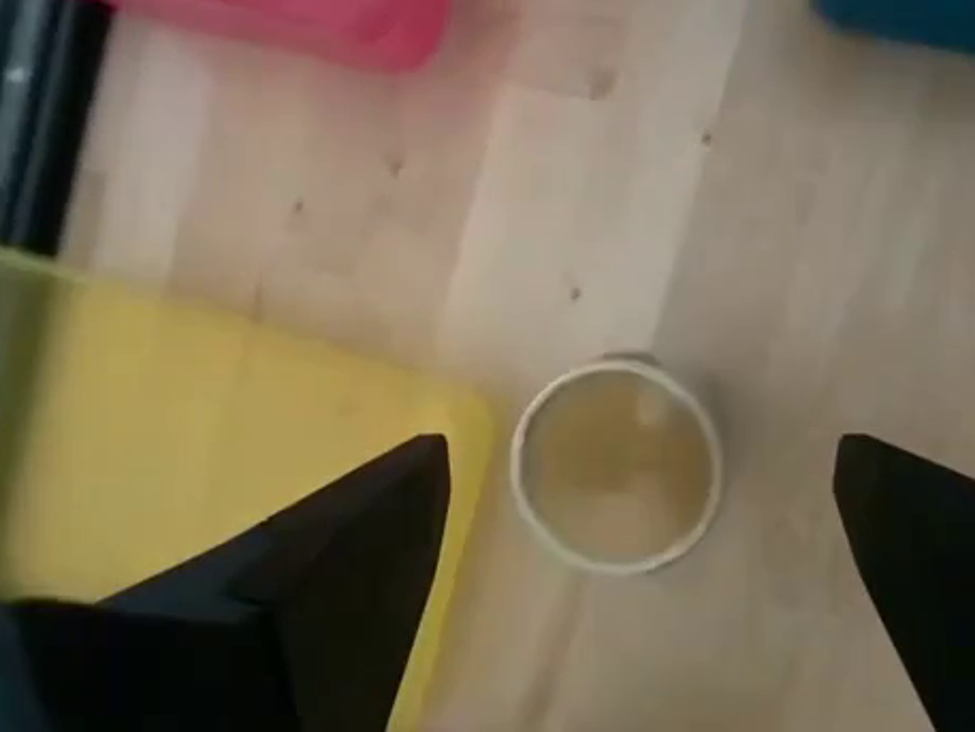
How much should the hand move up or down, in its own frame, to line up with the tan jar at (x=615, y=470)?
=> Down 3.8 centimetres
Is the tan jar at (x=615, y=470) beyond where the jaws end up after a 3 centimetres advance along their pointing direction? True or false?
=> True
